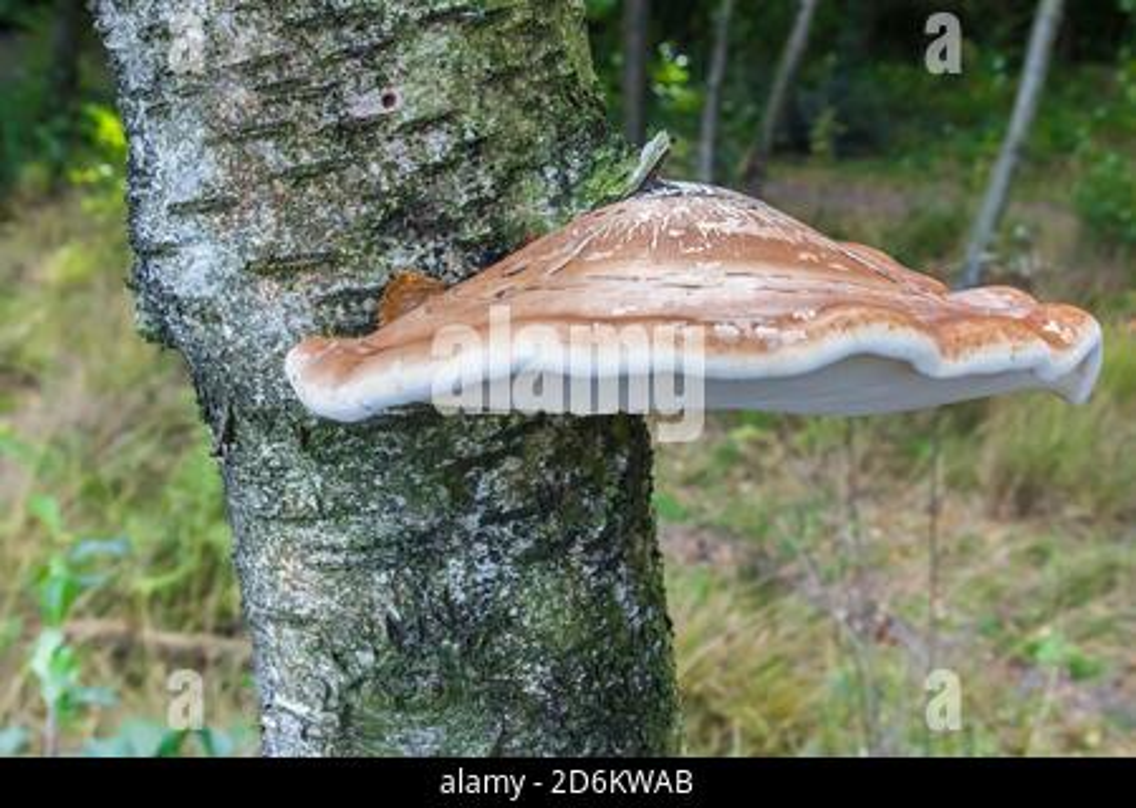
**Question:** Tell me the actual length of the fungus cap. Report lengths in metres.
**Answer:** 0.215 m

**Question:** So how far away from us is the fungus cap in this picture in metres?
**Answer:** 0.519 m

